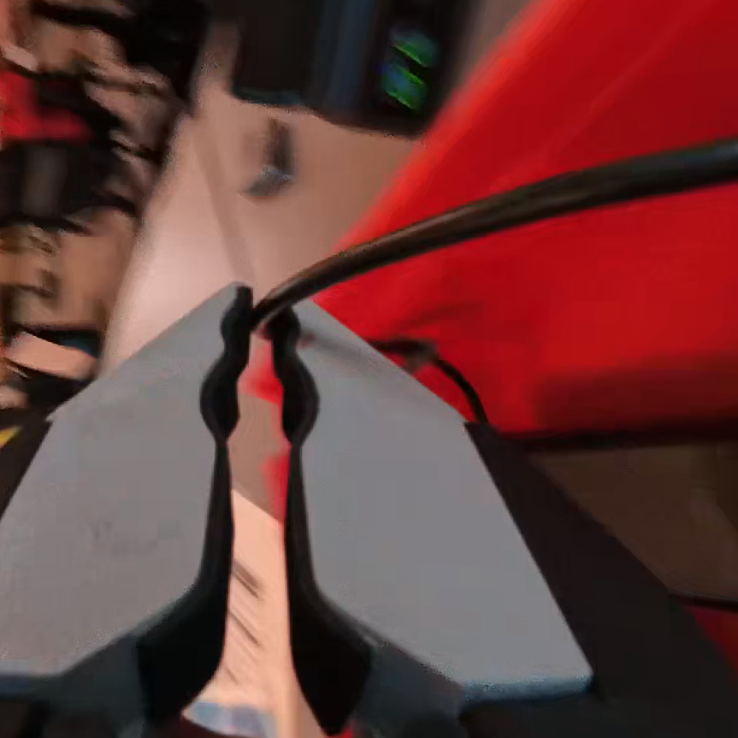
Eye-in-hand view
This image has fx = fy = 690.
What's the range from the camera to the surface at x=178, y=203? Estimated at 64.6 cm.
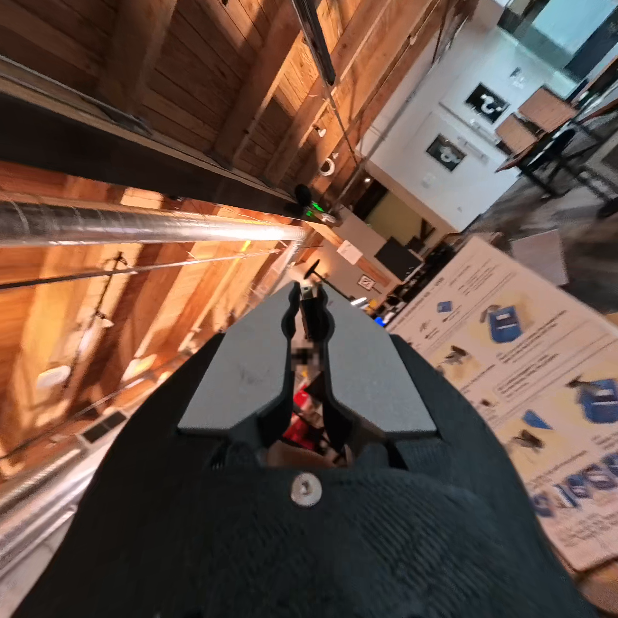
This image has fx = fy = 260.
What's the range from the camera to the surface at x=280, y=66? Estimated at 249.8 cm.
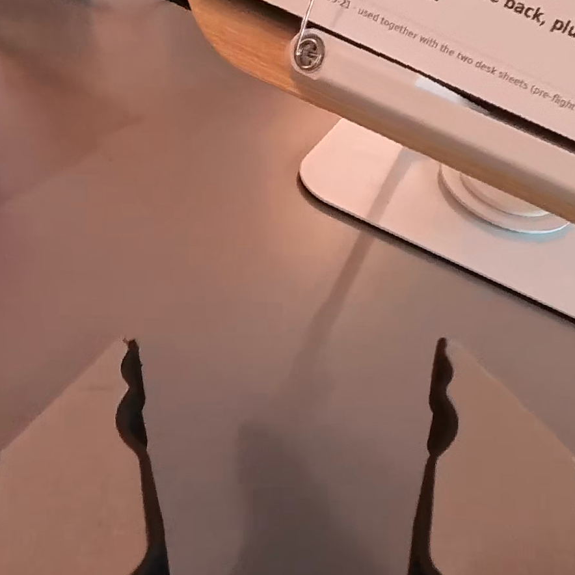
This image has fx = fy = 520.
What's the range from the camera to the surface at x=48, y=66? Estimated at 35.8 cm.
